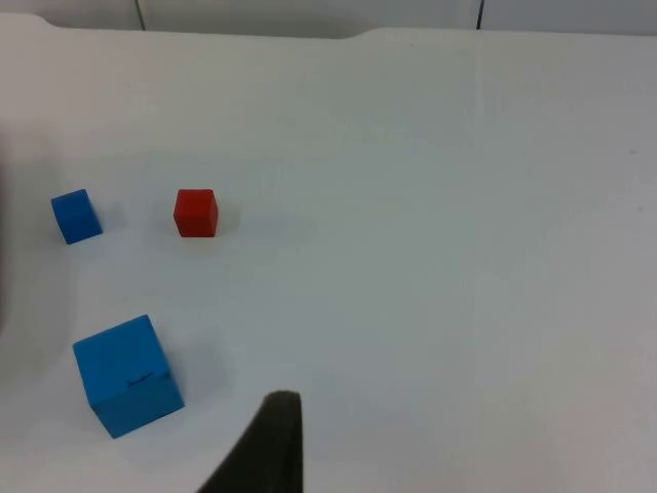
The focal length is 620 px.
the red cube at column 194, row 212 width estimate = 1.4 inches
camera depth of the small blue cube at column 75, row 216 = 19.9 inches
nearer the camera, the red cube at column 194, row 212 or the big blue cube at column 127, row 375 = the big blue cube
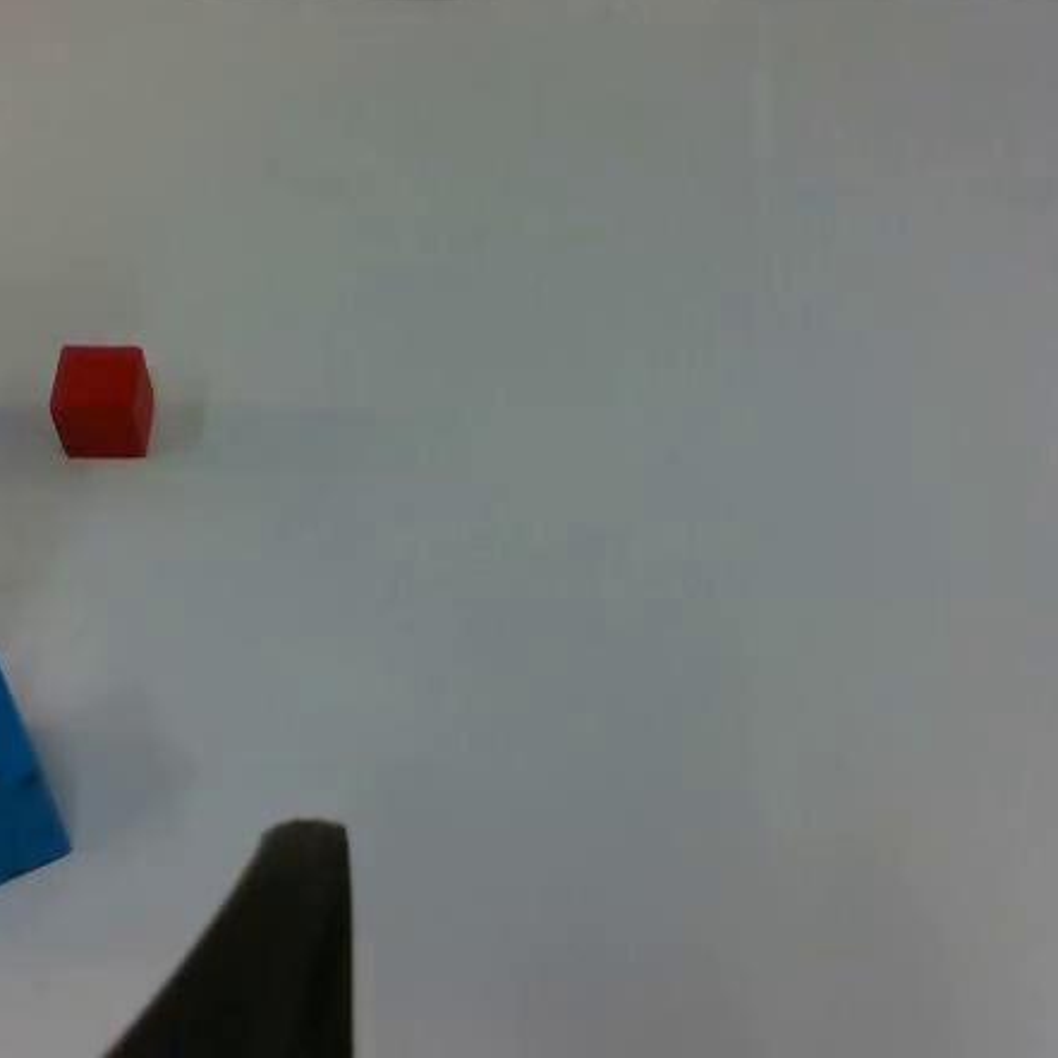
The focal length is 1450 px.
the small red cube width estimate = 1.4 inches
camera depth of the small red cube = 19.8 inches
